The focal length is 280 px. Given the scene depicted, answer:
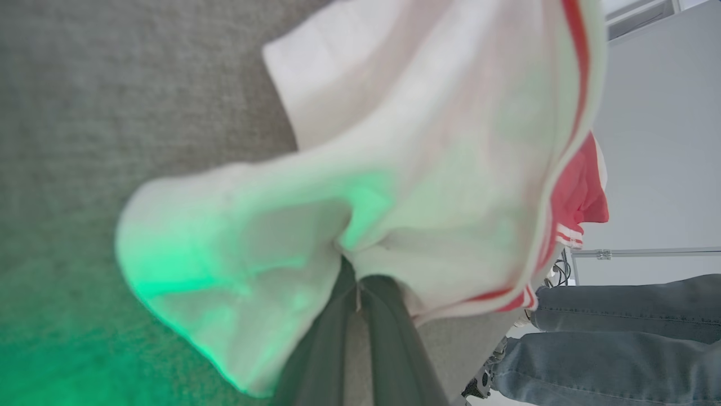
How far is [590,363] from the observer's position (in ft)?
1.58

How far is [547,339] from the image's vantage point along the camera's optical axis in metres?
0.54

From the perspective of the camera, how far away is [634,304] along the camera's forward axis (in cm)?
66.3

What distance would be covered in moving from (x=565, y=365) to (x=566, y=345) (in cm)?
3.9

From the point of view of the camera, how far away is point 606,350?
1.598 feet

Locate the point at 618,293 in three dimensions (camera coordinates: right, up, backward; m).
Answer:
(0.692, -0.260, -0.702)

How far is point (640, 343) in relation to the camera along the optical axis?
0.47 m

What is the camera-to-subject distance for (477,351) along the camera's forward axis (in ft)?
0.60

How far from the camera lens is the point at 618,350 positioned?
47.7 cm

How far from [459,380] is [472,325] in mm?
35

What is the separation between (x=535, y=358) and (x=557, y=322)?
11.99 inches

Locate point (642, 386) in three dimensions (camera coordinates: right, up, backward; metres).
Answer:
(0.473, -0.317, -0.421)

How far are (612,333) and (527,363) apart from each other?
0.18m

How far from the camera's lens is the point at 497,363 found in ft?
1.68

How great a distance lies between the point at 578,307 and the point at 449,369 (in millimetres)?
818

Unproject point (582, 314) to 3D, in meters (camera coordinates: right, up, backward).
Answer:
(0.602, -0.320, -0.715)

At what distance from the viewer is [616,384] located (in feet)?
1.45
